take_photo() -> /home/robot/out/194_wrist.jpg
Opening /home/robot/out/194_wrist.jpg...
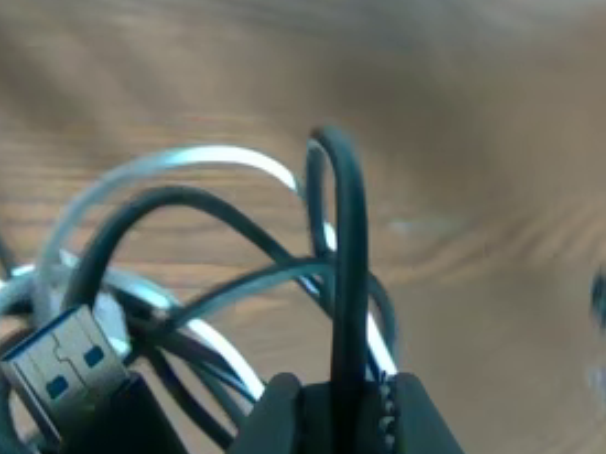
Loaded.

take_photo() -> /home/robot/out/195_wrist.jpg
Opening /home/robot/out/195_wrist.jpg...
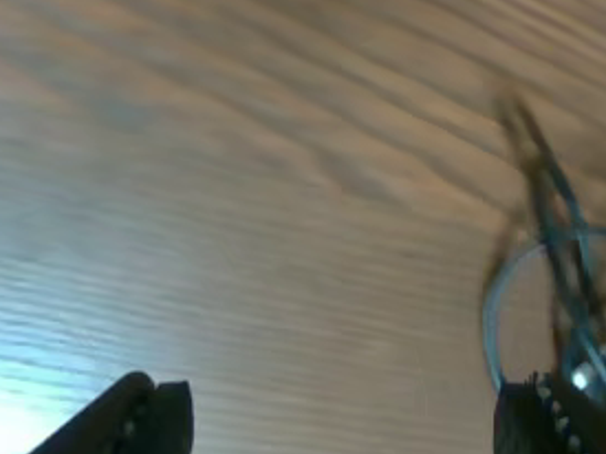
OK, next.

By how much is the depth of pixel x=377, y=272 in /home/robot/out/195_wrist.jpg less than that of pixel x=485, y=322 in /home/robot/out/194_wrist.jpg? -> 31.1 cm
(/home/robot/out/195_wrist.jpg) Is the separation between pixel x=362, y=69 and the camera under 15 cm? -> no
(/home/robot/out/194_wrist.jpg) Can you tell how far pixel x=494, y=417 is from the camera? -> 56.9 cm
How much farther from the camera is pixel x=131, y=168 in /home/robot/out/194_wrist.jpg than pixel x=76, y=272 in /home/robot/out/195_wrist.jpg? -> 18.8 cm
